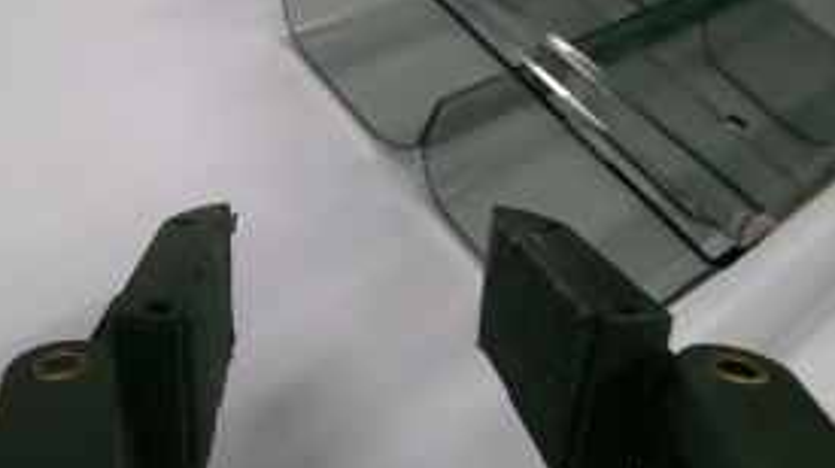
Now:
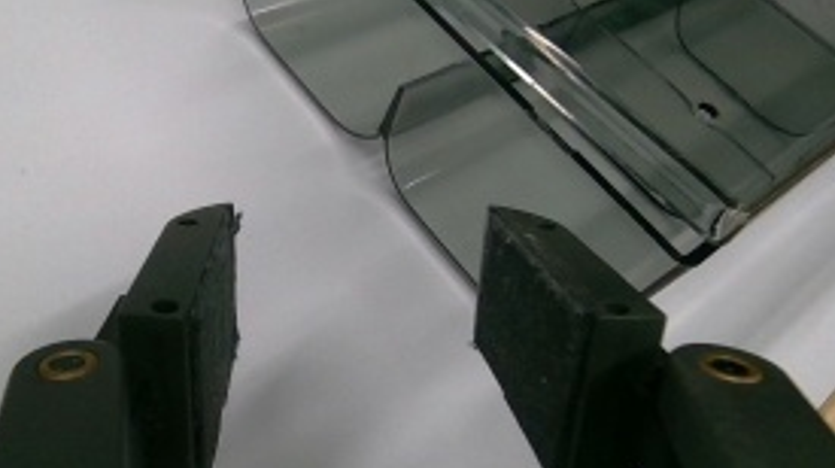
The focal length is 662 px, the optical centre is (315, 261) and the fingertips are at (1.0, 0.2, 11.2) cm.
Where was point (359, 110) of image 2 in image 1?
[399, 123]
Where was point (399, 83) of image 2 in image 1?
[438, 97]
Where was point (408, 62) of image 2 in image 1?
[447, 76]
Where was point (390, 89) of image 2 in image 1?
[429, 102]
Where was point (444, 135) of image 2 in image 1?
[481, 145]
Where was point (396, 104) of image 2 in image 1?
[434, 117]
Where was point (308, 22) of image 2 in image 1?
[348, 38]
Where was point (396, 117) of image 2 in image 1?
[434, 128]
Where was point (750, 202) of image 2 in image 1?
[778, 208]
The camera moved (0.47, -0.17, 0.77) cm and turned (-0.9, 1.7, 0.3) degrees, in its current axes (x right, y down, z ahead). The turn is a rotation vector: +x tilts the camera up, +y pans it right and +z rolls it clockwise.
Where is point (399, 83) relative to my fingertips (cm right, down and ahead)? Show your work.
Match in image 1: (438, 97)
Lens distortion: small
Without the rotation = (438, 97) rotated by (0.9, -1.7, -0.3) degrees = (417, 86)
Disparity in x = 417 − 399 = 18 px
Pixels from centre = 417 − 315 = 102 px
Depth = (focal length × move right − pixels from centre × move ahead) ÷ disparity = (662 × 0.47 − 102 × 0.77) ÷ 18 = (311.14 − 78.54) ÷ 18 = 232.6 ÷ 18 = 12.9 cm
Right of the camera = (x − centre x) × depth ÷ focal length = (399 − 315) × 12.9 ÷ 662 = 1.6 cm
Down from the camera = (y − centre y) × depth ÷ focal length = (83 − 261) × 12.9 ÷ 662 = -3.5 cm
Offset = (right, down, depth) − fingertips = (1.6, -3.5, 12.9) − (1.0, 0.2, 11.2) = (0.6, -3.7, 1.7) cm
Between the fingers? no
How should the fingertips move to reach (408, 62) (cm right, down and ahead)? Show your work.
Match in image 1: (447, 76)
Lens distortion: small
Without the rotation = (447, 76) rotated by (0.9, -1.7, -0.3) degrees = (426, 65)
Disparity in x = 426 − 408 = 18 px
Pixels from centre = 426 − 315 = 111 px
Depth = (focal length × move right − pixels from centre × move ahead) ÷ disparity = (662 × 0.47 − 111 × 0.77) ÷ 18 = (311.14 − 85.47) ÷ 18 = 225.67 ÷ 18 = 12.5 cm
Right of the camera = (x − centre x) × depth ÷ focal length = (408 − 315) × 12.5 ÷ 662 = 1.8 cm
Down from the camera = (y − centre y) × depth ÷ focal length = (62 − 261) × 12.5 ÷ 662 = -3.8 cm
Offset = (right, down, depth) − fingertips = (1.8, -3.8, 12.5) − (1.0, 0.2, 11.2) = (0.8, -4.0, 1.3) cm
Between the fingers? no
